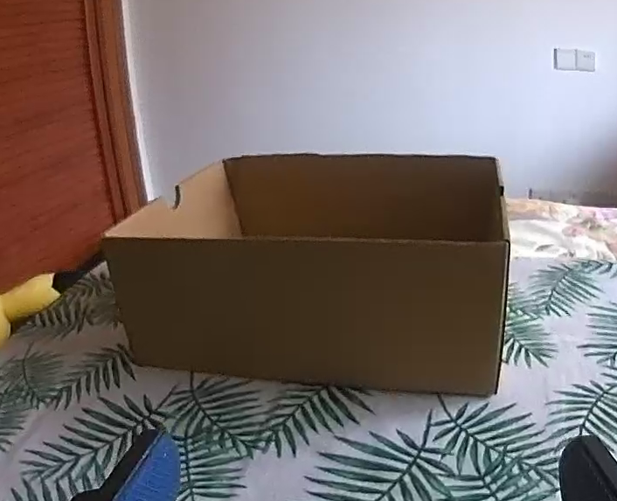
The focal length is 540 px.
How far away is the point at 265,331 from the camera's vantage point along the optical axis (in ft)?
1.29

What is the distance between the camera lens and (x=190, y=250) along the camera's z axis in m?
0.38

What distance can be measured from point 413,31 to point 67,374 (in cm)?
195.3

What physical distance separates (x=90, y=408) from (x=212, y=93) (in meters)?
2.11

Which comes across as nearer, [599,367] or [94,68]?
[599,367]

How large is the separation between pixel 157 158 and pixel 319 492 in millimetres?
2413

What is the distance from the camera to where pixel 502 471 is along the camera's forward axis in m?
0.30

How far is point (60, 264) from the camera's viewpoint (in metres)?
1.24

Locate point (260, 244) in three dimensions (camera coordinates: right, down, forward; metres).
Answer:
(-0.032, -0.004, 0.360)

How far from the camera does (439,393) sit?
1.236 ft

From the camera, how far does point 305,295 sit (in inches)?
14.49

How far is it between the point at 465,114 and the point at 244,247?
1.93 metres

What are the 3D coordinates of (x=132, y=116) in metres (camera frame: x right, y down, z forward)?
(-0.824, -0.623, 2.360)

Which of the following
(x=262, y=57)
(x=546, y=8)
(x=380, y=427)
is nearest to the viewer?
(x=380, y=427)

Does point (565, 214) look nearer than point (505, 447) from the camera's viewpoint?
No

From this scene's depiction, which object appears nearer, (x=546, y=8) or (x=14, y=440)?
(x=14, y=440)

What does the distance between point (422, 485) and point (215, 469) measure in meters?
0.13

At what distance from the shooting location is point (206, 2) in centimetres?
216.4

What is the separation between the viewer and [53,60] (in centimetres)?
116.6

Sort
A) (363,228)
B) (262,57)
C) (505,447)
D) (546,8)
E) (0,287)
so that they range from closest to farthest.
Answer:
1. (505,447)
2. (363,228)
3. (0,287)
4. (546,8)
5. (262,57)

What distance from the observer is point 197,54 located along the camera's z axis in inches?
89.24

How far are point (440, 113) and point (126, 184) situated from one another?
128.1 cm

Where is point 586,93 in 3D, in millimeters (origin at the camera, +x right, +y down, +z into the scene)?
(1105, -656, 1906)
